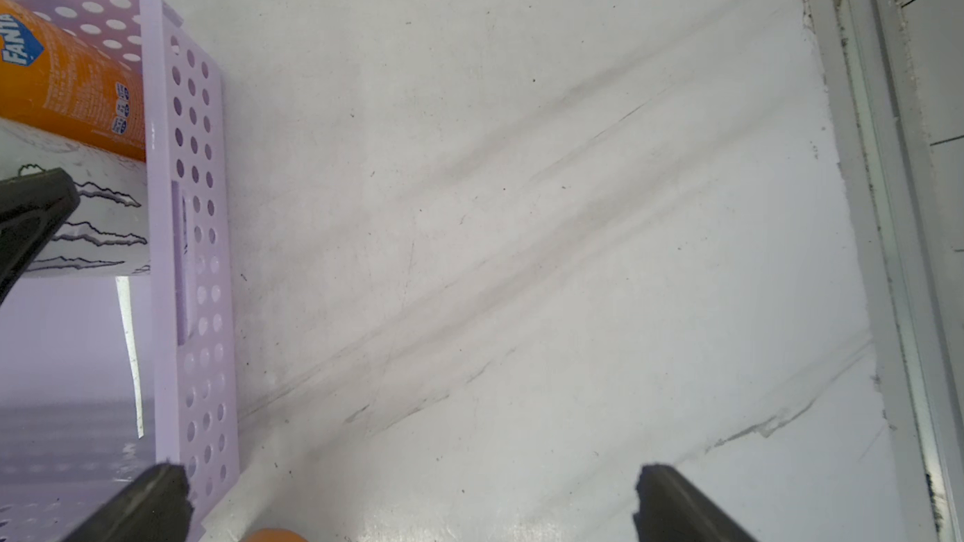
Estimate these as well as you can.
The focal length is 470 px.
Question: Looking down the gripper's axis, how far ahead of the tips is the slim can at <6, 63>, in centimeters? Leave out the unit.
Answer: 13.1

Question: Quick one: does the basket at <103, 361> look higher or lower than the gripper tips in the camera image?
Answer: higher

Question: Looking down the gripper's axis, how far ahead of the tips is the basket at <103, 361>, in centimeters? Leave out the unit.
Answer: 15.6

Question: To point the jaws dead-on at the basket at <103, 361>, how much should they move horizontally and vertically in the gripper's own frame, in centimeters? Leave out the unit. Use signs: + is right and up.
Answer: (-19.1, -10.9)

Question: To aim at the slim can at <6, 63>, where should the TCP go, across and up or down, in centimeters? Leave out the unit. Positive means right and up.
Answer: (-16.5, +5.8)

